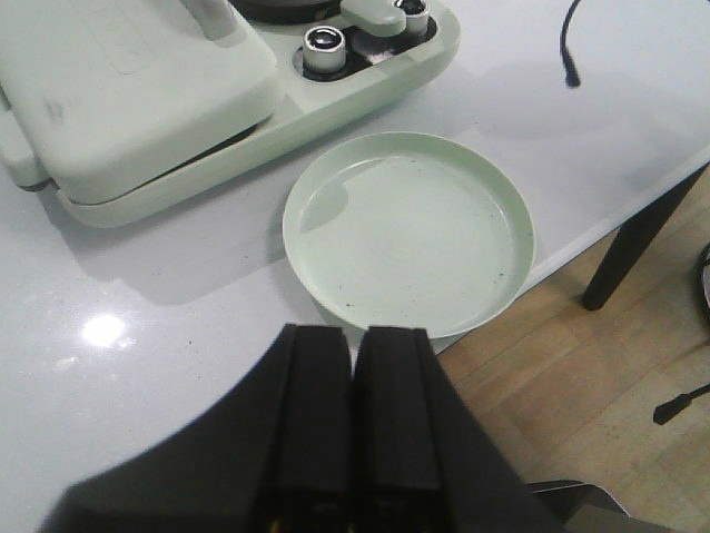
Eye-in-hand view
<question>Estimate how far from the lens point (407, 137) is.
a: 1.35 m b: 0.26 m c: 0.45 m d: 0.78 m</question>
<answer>c</answer>
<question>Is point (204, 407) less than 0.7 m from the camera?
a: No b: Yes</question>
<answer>b</answer>
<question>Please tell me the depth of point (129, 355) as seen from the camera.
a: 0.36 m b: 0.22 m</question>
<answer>a</answer>
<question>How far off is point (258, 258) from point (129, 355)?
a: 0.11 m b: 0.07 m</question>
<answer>a</answer>
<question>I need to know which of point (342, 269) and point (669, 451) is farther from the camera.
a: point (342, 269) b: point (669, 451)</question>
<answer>b</answer>
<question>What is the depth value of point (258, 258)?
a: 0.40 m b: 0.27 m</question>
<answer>a</answer>
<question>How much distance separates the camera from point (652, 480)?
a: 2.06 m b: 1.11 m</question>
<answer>b</answer>
